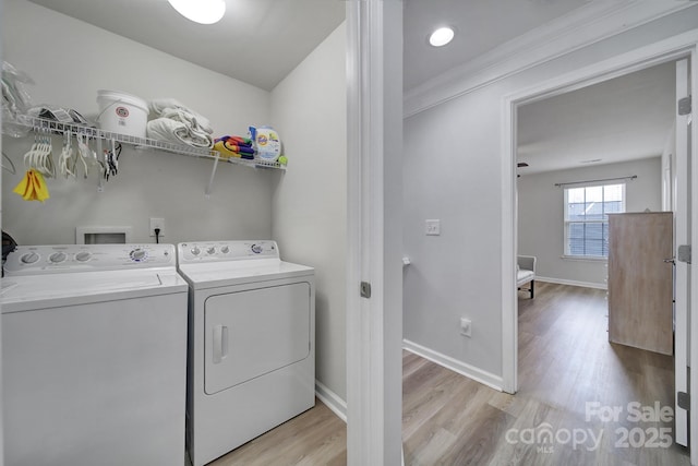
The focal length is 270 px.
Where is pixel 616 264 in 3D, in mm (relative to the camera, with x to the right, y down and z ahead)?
(2703, 319, 2746)

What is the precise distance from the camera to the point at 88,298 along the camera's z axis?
103 centimetres

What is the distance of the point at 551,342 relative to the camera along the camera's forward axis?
2.63 meters

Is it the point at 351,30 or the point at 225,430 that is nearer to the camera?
the point at 351,30

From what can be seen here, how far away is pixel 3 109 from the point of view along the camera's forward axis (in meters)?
1.18

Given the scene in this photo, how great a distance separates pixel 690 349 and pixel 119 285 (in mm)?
2633

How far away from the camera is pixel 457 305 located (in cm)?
209

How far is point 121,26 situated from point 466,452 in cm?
302

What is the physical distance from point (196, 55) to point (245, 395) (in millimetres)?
2127

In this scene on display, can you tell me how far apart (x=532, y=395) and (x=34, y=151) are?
3.10 meters

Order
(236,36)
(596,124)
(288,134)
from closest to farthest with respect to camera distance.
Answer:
1. (236,36)
2. (288,134)
3. (596,124)

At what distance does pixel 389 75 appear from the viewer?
1.06 m

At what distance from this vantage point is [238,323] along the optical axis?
4.44ft

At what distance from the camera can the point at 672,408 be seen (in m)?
1.69

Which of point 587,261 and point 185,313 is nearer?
point 185,313

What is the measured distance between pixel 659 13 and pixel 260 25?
6.70 ft

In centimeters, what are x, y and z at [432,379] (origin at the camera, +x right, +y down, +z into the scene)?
(61, 108, 200)

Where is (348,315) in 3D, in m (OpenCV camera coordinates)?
(0.00, 0.34, 1.12)

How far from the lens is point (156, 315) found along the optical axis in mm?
1153

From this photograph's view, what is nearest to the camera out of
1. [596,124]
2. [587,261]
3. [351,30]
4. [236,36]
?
[351,30]

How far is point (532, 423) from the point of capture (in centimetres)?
155

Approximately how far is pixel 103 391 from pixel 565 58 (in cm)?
282

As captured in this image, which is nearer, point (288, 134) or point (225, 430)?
point (225, 430)
